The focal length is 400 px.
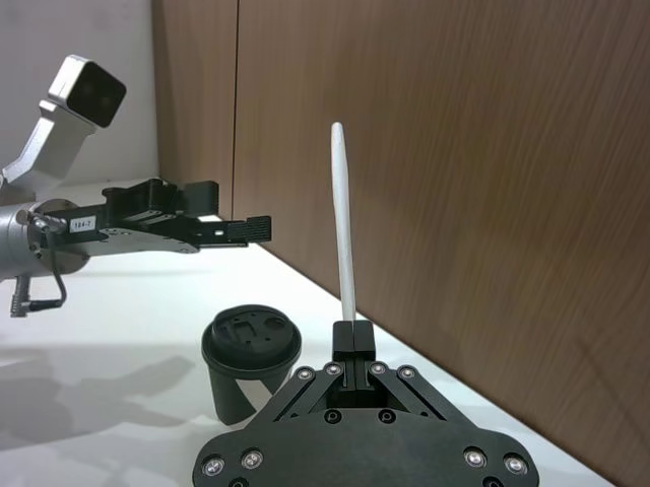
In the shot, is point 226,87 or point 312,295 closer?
point 312,295

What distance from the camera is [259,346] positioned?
340 millimetres

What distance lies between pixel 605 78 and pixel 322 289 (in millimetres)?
444

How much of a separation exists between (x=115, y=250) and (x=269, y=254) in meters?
0.429

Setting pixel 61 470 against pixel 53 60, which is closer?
pixel 61 470

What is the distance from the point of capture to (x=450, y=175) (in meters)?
0.437

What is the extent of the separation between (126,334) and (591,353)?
1.677 feet

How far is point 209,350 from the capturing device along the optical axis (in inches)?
13.59

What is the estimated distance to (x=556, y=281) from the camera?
0.381m

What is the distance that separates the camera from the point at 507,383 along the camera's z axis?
17.38 inches

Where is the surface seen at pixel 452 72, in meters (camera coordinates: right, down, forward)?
(0.129, -0.176, 0.408)

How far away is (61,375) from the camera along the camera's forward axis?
42.1cm

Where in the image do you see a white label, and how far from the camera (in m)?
[84,219], 0.278 m

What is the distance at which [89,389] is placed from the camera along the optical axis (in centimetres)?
41.0

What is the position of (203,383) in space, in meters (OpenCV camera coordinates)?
(-0.135, 0.153, 0.435)

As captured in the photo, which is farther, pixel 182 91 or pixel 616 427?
pixel 182 91

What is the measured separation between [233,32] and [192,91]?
0.628 ft

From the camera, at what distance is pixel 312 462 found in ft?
0.330
